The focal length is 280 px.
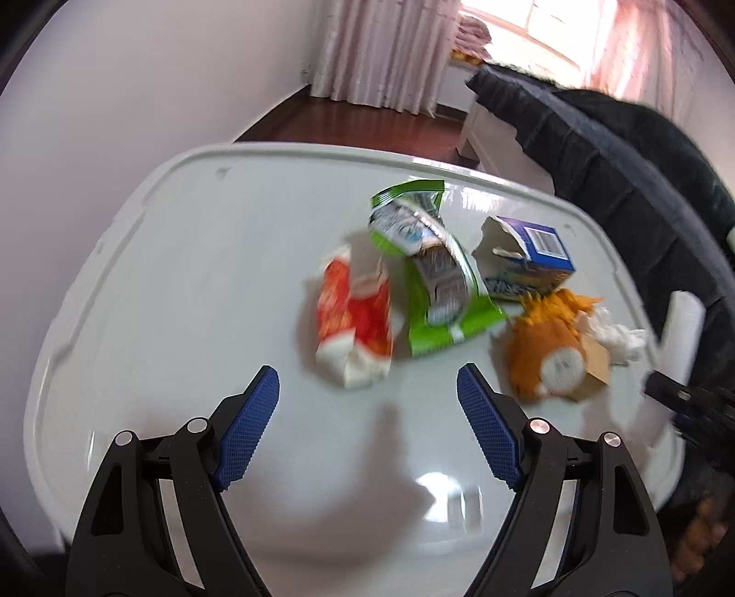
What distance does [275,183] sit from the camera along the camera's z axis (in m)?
0.264

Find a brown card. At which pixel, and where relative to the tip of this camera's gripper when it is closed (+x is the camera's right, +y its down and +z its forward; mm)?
[594,362], offset (165, 12, 24)

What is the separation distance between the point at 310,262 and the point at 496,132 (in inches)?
40.66

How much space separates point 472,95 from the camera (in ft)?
4.886

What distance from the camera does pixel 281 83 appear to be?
1094mm

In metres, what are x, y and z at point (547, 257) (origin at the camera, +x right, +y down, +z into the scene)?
(0.134, -0.031, 0.182)

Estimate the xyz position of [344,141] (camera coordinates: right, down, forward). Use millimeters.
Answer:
(-123, -754, 1204)

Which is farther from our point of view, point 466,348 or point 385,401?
point 466,348

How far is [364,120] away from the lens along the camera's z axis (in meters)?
1.436

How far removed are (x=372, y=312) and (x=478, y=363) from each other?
8.3 cm

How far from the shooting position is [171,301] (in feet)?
0.551

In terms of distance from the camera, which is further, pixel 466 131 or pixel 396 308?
pixel 466 131

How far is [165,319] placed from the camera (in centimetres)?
15.9

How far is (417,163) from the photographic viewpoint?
316 millimetres

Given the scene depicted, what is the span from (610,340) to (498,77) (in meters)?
1.049

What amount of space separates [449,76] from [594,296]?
6.219 ft

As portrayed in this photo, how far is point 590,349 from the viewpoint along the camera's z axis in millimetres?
161

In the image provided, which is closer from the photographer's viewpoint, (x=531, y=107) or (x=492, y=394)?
(x=492, y=394)
